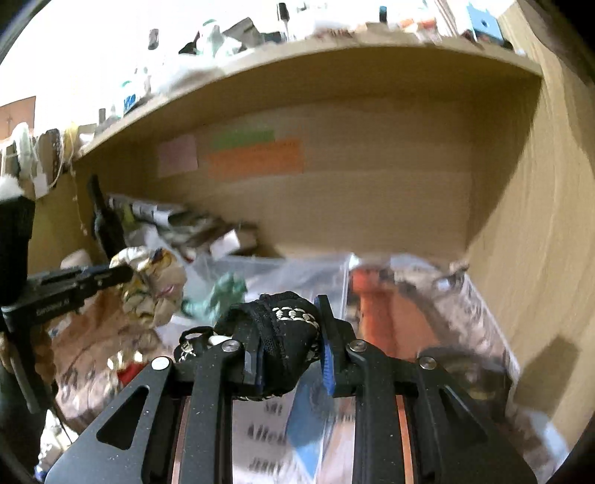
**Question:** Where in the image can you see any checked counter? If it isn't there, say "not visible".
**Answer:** not visible

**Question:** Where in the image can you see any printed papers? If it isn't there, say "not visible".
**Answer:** column 268, row 432

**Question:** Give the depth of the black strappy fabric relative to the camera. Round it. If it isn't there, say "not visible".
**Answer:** Roughly 10 cm from the viewpoint.

